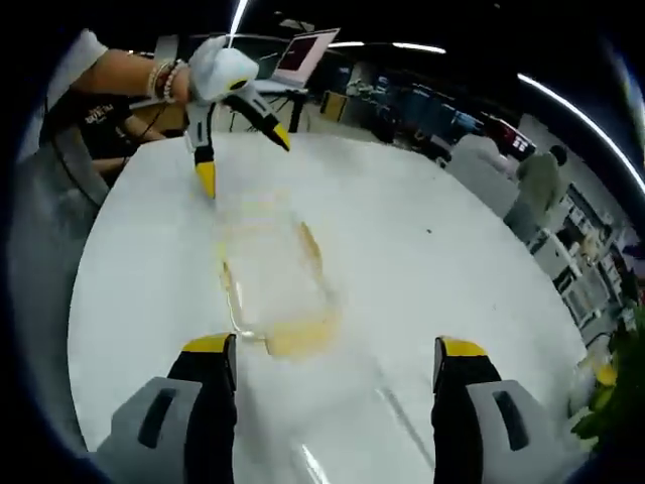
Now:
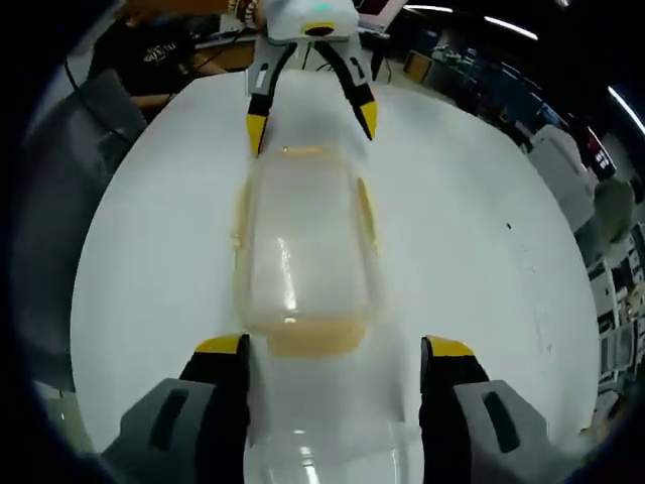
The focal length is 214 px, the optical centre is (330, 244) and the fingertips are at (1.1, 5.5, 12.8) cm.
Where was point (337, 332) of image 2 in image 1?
[311, 325]
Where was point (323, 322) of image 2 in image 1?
[299, 320]
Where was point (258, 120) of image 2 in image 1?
[207, 166]
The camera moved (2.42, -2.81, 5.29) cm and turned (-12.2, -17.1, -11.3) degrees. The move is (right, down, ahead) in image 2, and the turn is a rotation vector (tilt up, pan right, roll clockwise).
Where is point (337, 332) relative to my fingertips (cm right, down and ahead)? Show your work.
Same point in image 1: (311, 325)
Lens distortion: small
With the camera's turn undone = (311, 325) rotated by (12.2, 17.1, 11.3) degrees = (364, 278)
Shift in y = 278 − 332 = -54 px
Pixels from centre = 278 − 244 = 34 px
Depth = (focal length × move down − pixels from centre × move ahead) / shift = (214 × (-2.81) − 34 × 5.29) / (-54) = (-601.34 − 179.86) / (-54) = -781.2 / (-54) = 14.5 cm
Right of the camera ≈ 0.4 cm
Down from the camera ≈ 6.3 cm
From the fingertips = (right, down, depth) − fingertips = (0.4, 6.3, 14.5) − (1.1, 5.5, 12.8) = (-0.7, 0.8, 1.7) cm
Between the fingers? no
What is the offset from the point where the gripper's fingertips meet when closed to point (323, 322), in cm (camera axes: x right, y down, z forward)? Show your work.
Same point in image 1: (299, 320)
Lens distortion: small
With the camera's turn undone = (299, 320) rotated by (12.2, 17.1, 11.3) degrees = (354, 270)
Shift in y = 270 − 322 = -52 px
Pixels from centre = 270 − 244 = 26 px
Depth = (focal length × move down − pixels from centre × move ahead) / shift = (214 × (-2.81) − 26 × 5.29) / (-52) = (-601.34 − 137.54) / (-52) = -738.88 / (-52) = 14.2 cm
Right of the camera ≈ -0.5 cm
Down from the camera ≈ 5.4 cm
From the fingertips = (right, down, depth) − fingertips = (-0.5, 5.4, 14.2) − (1.1, 5.5, 12.8) = (-1.6, -0.1, 1.4) cm
Between the fingers? maybe
